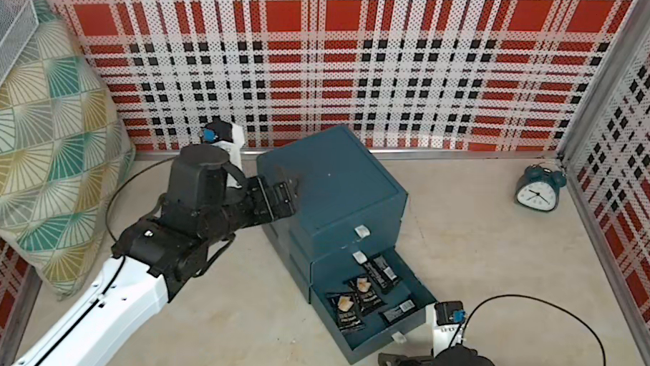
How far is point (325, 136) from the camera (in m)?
0.962
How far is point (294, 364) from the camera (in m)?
0.921
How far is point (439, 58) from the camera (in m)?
1.108
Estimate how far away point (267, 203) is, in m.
0.677
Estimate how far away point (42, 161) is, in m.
0.864
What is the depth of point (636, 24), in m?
0.988
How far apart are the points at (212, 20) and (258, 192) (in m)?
0.499
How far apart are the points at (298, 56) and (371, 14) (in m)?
0.172
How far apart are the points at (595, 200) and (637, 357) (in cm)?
39.0
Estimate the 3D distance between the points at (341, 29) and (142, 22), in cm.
39.2
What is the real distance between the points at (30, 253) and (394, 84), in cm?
81.2
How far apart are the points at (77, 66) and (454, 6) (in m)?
0.717
